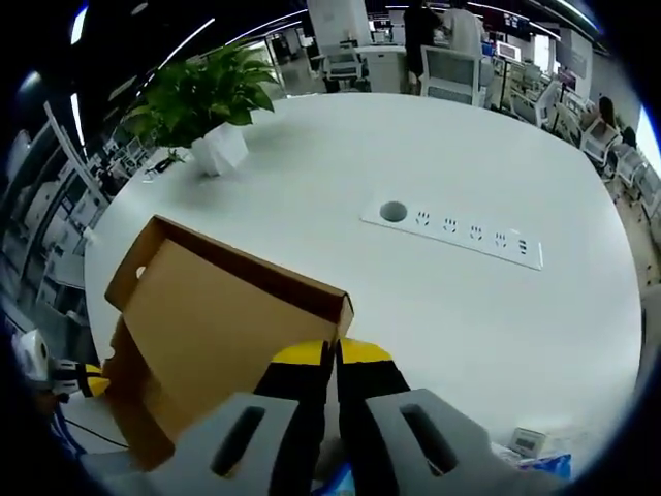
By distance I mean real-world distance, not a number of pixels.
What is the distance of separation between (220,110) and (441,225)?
449 mm

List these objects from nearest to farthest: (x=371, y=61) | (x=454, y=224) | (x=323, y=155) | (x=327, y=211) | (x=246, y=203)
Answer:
(x=454, y=224) → (x=327, y=211) → (x=246, y=203) → (x=323, y=155) → (x=371, y=61)

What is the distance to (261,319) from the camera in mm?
161

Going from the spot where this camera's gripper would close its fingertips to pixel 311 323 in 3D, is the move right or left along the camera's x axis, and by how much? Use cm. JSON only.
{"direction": "left", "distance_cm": 2.7}

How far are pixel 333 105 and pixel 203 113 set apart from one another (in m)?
0.435

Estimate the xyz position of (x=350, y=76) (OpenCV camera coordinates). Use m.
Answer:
(0.253, -2.252, 2.297)

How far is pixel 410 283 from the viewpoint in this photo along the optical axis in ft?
0.817

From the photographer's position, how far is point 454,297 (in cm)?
22.6

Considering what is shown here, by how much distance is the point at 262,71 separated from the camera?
35.4cm

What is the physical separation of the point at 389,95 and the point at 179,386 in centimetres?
88.9

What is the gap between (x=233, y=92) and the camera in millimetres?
365

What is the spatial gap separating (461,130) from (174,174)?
95.3 cm

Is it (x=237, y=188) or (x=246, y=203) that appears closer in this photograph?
(x=246, y=203)

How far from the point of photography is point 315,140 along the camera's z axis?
496 millimetres

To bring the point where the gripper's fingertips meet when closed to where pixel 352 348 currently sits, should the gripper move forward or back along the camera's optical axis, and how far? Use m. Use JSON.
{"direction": "back", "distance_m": 0.033}

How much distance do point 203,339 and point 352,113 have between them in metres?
0.647

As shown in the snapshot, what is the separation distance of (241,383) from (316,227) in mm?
242

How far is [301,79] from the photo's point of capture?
3766 mm

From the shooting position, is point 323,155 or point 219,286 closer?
point 219,286

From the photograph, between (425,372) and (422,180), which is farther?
(422,180)

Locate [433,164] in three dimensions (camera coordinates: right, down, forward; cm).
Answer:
(19.3, -15.1, 36.3)

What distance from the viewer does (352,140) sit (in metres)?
0.461

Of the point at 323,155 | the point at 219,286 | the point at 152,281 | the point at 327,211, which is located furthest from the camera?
the point at 323,155

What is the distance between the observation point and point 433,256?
0.262 m

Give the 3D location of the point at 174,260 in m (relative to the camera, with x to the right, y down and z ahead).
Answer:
(-0.194, 0.021, 0.216)

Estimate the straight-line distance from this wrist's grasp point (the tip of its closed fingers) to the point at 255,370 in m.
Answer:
0.079

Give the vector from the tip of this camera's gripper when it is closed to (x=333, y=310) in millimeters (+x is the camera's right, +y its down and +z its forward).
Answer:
(-10, -11, 14)
